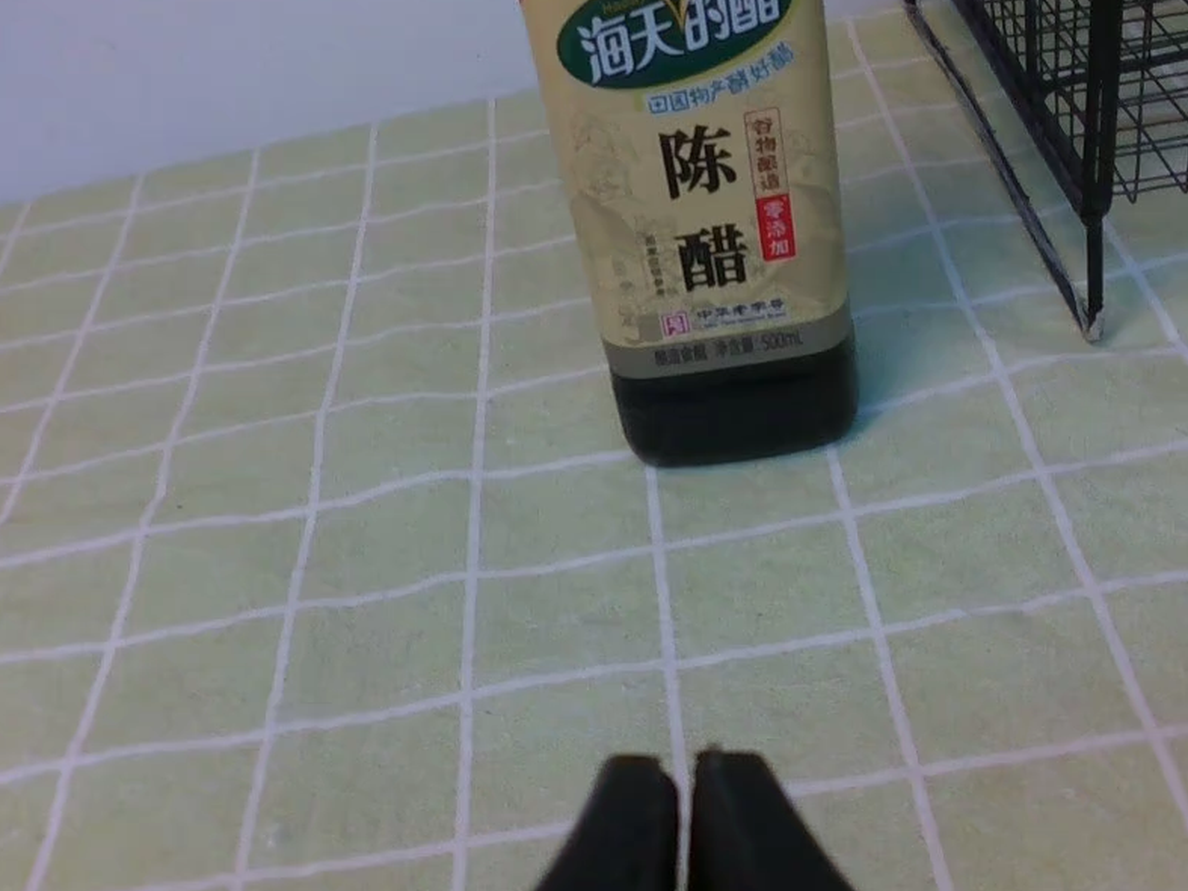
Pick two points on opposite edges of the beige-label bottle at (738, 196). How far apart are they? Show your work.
True size ≈ 6.5 cm
Edge pixels: (570, 212), (837, 187)
Size in the image = √((837 - 570)² + (212 - 187)²) = 268 px
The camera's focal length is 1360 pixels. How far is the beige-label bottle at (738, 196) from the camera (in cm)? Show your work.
Depth = focal length × true size / size in the image = 1360 × 6.5 / 268 = 33.0 cm
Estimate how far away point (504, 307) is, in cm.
45.0
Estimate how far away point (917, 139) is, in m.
0.488
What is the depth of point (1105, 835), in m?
0.265
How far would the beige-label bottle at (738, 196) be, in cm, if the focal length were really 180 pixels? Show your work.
Depth = focal length × true size / size in the image = 180 × 6.5 / 268 = 4.4 cm
